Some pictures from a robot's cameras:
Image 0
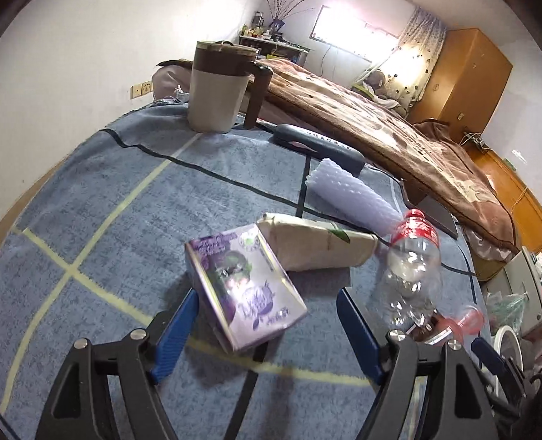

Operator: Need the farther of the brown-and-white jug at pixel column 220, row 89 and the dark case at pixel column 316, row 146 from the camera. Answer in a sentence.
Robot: The dark case is further.
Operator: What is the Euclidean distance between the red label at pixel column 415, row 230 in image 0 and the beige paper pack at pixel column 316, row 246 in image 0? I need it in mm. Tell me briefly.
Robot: Roughly 117mm in a straight line.
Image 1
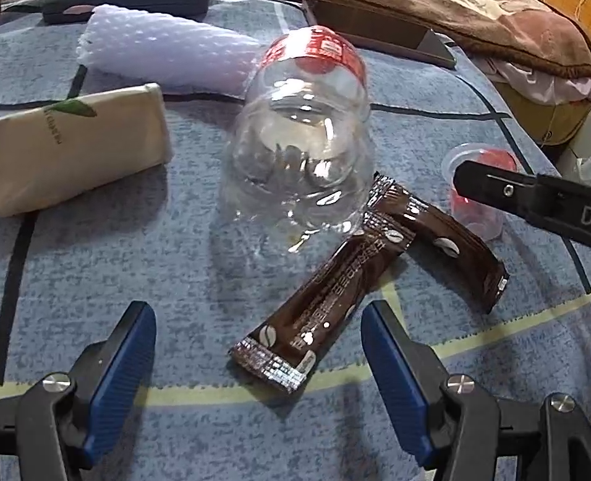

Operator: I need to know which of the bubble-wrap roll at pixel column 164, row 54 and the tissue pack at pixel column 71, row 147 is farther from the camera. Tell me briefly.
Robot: Probably the bubble-wrap roll.
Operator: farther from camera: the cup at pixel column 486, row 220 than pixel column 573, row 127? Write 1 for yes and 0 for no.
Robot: 0
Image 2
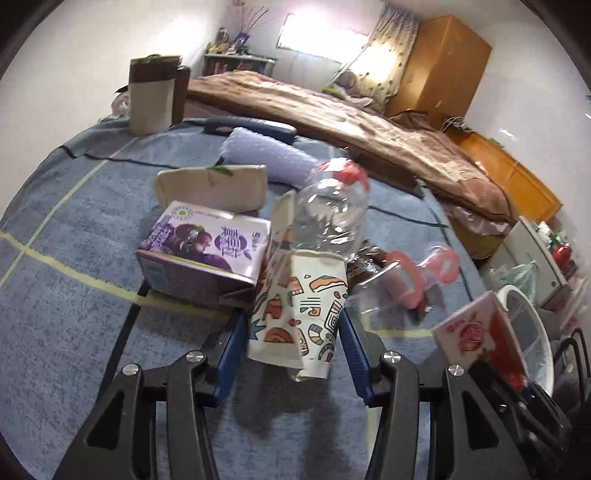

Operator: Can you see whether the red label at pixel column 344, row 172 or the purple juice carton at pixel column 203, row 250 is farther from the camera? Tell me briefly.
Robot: the red label
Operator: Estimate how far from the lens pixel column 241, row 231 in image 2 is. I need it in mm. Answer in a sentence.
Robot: That's 127mm.
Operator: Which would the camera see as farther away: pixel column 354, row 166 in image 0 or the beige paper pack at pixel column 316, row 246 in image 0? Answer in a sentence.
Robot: That's pixel column 354, row 166 in image 0.
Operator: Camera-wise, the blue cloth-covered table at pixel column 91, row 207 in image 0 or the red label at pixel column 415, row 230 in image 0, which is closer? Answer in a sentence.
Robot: The blue cloth-covered table is closest.
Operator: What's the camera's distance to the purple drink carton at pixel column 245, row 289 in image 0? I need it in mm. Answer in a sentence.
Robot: It's about 115mm away.
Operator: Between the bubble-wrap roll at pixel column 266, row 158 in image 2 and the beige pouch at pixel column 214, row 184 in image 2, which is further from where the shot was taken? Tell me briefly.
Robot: The bubble-wrap roll, by depth.
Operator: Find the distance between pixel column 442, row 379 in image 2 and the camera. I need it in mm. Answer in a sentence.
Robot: The depth is 64mm.
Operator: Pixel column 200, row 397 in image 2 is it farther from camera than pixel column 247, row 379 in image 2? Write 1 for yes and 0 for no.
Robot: 0
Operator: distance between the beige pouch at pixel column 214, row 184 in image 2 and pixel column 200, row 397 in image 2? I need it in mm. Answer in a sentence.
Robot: That's roughly 142mm.
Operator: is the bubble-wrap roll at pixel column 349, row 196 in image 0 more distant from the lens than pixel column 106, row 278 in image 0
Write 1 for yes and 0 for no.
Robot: 1
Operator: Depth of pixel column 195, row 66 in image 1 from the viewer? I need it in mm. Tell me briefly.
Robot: 186mm from the camera.
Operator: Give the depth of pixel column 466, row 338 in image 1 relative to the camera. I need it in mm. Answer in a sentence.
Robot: Its depth is about 156mm.
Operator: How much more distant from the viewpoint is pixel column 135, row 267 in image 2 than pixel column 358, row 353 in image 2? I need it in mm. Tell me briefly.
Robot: 51mm behind.
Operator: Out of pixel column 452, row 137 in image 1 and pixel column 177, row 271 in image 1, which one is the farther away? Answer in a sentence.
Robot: That would be pixel column 452, row 137 in image 1.
